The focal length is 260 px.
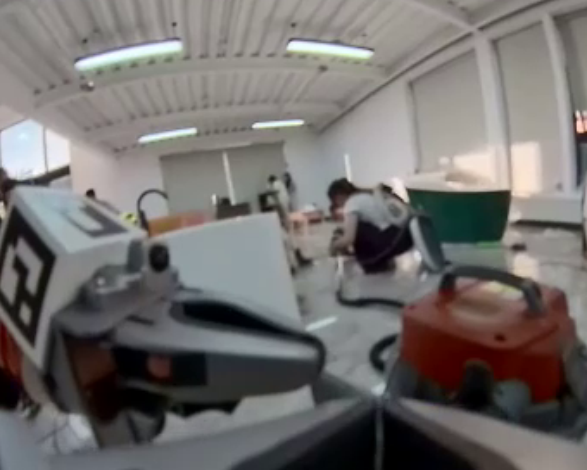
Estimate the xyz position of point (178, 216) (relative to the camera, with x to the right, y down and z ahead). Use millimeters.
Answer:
(-2872, -482, 6693)

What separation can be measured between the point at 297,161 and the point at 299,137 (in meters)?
0.646

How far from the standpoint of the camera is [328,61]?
396.6 cm

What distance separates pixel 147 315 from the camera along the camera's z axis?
129mm

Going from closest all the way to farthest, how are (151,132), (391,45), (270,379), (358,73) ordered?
(270,379) < (391,45) < (358,73) < (151,132)

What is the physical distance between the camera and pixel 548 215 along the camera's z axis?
2085 mm

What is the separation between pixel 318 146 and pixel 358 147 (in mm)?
1413

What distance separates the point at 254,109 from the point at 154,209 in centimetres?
360.4

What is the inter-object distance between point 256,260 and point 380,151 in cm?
471.3

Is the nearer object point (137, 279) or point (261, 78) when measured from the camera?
point (137, 279)

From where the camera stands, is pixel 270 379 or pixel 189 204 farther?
pixel 189 204

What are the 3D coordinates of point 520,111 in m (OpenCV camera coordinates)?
(2.669, -1.707, 2.333)

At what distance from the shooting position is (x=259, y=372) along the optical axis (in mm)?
119

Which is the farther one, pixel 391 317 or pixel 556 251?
pixel 556 251

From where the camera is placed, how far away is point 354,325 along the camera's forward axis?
1137mm

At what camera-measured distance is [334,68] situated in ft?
13.115

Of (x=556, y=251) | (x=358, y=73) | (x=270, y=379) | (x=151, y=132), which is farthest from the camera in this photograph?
(x=151, y=132)

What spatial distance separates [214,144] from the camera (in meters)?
7.157

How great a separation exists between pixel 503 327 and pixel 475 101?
4103 millimetres

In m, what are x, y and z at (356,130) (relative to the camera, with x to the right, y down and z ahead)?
(1.316, -2.393, 5.665)

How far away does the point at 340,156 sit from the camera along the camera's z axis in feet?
21.833

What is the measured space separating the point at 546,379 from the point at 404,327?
167 mm

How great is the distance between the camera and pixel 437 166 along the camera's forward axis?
12.634ft
